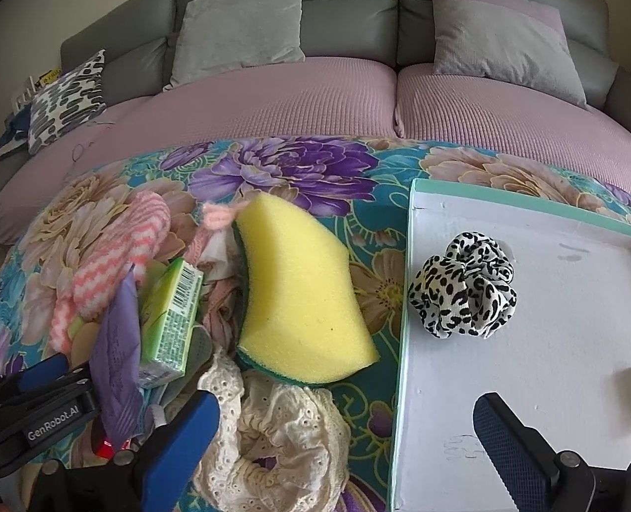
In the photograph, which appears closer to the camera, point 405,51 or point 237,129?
point 237,129

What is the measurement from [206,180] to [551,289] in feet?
1.138

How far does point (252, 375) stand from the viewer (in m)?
0.154

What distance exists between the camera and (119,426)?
107 mm

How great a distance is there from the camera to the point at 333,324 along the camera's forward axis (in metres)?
0.137

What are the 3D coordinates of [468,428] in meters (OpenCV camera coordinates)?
(0.083, 0.092, 0.131)

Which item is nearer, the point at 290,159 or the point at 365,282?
the point at 365,282

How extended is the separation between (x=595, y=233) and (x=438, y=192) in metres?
0.167

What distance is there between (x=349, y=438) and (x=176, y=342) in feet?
0.320

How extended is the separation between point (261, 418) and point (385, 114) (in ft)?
1.565

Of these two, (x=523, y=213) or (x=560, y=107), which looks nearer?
(x=523, y=213)

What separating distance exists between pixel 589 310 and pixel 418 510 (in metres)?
0.190

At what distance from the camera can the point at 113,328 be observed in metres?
0.136

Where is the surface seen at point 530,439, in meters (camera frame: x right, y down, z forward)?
(0.059, 0.049, 0.057)

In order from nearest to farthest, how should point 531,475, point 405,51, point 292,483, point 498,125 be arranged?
point 531,475 → point 292,483 → point 498,125 → point 405,51

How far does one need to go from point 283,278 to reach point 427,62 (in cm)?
87.9

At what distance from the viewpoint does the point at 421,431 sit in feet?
0.446

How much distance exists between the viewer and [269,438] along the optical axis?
0.123 meters

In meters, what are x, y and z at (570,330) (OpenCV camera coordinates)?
(0.178, 0.045, 0.154)

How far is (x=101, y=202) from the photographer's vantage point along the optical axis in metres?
0.334

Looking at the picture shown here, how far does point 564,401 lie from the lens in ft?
0.409

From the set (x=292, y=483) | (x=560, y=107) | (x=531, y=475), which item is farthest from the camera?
(x=560, y=107)

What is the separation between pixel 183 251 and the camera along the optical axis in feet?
0.820
